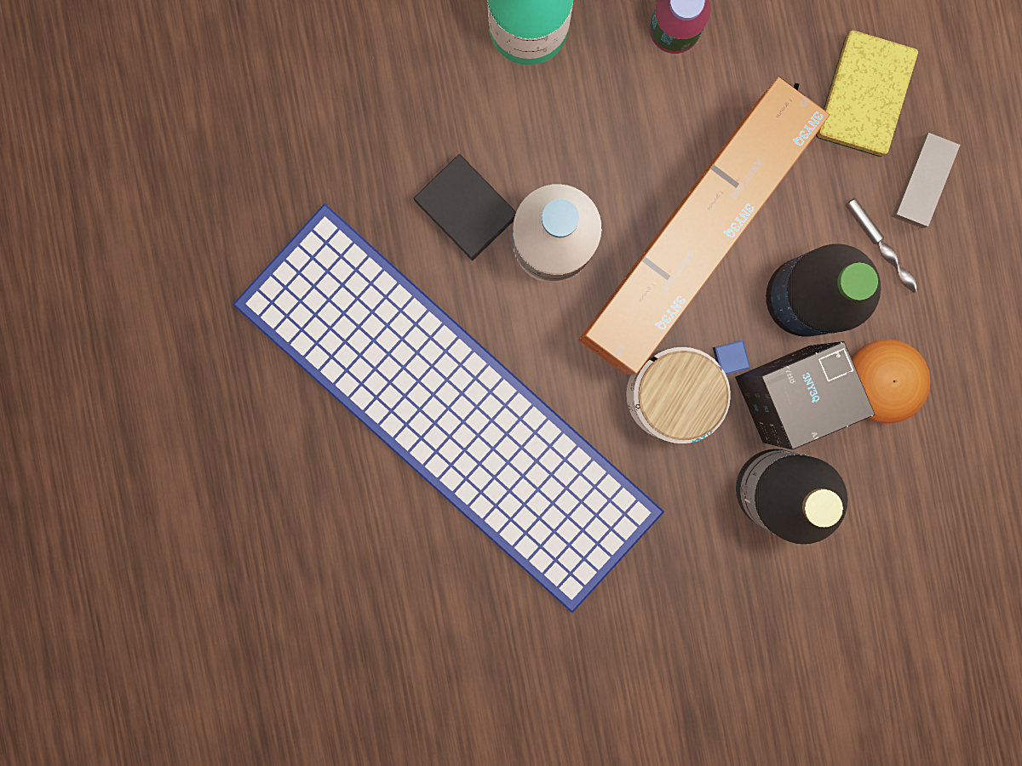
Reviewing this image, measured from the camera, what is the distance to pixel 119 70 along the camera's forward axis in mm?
1952

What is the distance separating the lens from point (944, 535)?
195.2cm

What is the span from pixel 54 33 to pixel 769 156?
0.697 metres

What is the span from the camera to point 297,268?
193.5 centimetres

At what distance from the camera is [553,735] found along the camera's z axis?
1952mm

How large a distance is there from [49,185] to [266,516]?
0.376 metres

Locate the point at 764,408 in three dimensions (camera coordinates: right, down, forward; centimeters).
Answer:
(22.5, 2.3, 182.2)

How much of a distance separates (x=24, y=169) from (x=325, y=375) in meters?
0.349

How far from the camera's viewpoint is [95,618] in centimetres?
195.2

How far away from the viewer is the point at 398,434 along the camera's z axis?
76.30 inches

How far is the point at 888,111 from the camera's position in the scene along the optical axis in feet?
6.307

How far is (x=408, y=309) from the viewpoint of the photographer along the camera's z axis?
6.348 feet

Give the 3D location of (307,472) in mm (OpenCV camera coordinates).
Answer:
(-193, 85, 1952)

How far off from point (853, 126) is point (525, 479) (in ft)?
1.482
